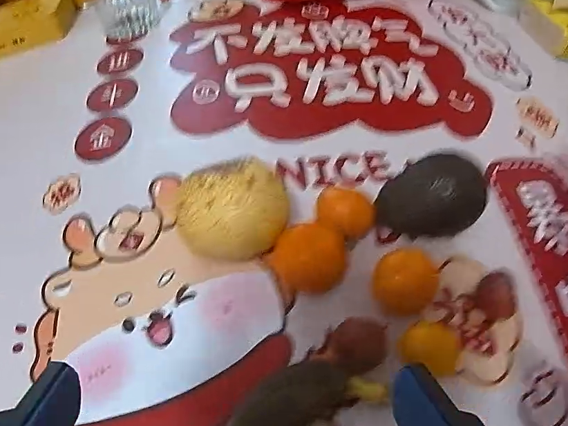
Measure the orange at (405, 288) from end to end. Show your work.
True size ≈ 3.9 cm
Opposite edges: (405, 247), (405, 314)
Apparent size = 314 - 247 = 67 px
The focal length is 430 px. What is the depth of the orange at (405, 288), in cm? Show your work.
Depth = focal length × true size / apparent size = 430 × 3.9 / 67 = 25.0 cm
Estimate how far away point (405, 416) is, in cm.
10.3
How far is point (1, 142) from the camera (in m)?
0.385
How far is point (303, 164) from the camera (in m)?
0.322
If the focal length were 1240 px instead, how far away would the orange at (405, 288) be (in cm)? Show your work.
Depth = focal length × true size / apparent size = 1240 × 3.9 / 67 = 72.2 cm
